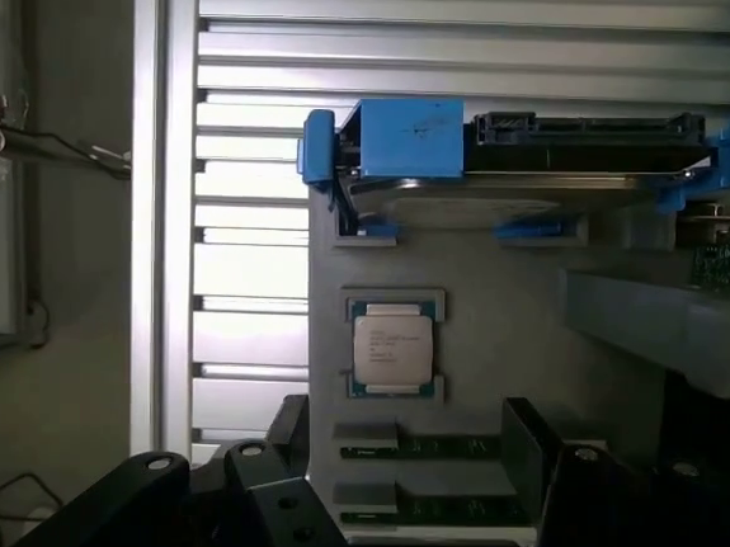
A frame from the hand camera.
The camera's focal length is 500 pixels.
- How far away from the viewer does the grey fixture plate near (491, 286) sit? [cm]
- Somewhere near 27.8 centimeters.
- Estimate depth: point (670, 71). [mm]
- Looks like 277 millimeters.
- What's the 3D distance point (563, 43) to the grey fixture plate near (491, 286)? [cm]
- Around 14.2 centimeters, point to point.
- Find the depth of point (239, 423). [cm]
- That's 29.1 centimeters.
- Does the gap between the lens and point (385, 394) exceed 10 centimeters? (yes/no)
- yes
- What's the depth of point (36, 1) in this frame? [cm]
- It's 103.8 centimeters away.
